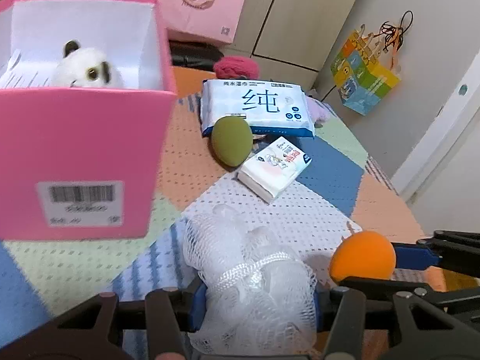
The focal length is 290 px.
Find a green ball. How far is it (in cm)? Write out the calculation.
Pixel: (231, 136)
Edge pixels: (211, 141), (252, 141)
Size in the image = 252 - 211 = 41 px
Physical size ≈ 3.9 cm
Depth = focal length * physical size / size in the image = 290 * 3.9 / 41 = 27.6 cm
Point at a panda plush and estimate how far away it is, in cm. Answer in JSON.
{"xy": [86, 67], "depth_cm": 19.1}
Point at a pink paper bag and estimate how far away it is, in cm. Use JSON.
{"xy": [201, 2], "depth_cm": 74.1}
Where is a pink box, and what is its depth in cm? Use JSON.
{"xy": [34, 160], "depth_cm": 11.0}
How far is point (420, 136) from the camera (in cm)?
74.0
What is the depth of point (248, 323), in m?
0.114
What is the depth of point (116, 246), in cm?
17.7
